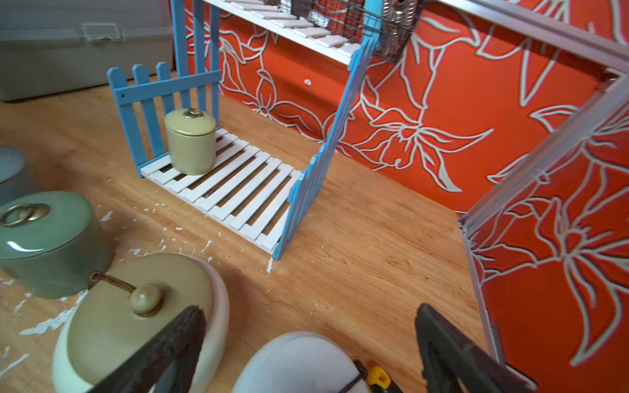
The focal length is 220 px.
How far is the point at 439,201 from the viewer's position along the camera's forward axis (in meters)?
0.653

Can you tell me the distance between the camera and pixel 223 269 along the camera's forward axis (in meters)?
0.328

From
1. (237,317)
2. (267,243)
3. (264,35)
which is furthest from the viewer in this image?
(264,35)

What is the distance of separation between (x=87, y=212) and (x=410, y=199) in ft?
2.098

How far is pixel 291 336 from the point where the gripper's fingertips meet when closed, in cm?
11.9

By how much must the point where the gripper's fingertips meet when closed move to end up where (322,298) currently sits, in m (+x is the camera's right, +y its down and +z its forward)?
(0.021, 0.104, 0.245)

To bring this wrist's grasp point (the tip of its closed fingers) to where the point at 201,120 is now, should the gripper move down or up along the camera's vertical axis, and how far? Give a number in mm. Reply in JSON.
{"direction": "up", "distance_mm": 164}

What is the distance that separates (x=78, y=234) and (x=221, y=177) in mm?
228

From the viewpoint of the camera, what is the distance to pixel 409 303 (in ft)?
1.240

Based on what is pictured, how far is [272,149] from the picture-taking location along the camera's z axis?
22.98 inches

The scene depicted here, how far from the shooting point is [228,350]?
264mm

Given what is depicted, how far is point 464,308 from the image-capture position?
0.403 m

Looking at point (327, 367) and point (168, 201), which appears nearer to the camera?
point (327, 367)

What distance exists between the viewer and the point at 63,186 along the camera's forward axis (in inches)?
13.61

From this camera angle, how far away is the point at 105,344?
0.153 m

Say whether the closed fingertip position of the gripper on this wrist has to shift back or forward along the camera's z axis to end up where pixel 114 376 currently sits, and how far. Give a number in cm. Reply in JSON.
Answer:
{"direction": "back", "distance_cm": 3.5}

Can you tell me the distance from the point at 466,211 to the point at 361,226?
381 millimetres

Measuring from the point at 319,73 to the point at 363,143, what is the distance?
0.221 m

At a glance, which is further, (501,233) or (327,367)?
(501,233)

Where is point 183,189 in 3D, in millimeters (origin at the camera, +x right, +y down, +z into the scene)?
(-220, -3, 387)

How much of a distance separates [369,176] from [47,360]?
627 millimetres

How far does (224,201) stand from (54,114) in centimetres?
39.8

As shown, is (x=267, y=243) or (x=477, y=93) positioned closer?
(x=267, y=243)

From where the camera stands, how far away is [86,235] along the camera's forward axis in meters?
0.240

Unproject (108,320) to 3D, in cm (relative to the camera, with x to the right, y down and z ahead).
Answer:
(-14.7, 8.9, 16.2)

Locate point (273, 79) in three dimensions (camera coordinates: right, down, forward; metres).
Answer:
(-0.104, -0.316, 0.666)

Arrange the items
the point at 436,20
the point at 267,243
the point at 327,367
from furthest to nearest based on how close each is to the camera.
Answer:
the point at 436,20 → the point at 267,243 → the point at 327,367
